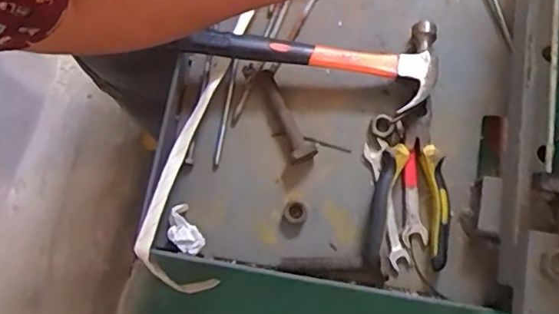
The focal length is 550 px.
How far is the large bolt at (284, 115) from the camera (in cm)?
64.1
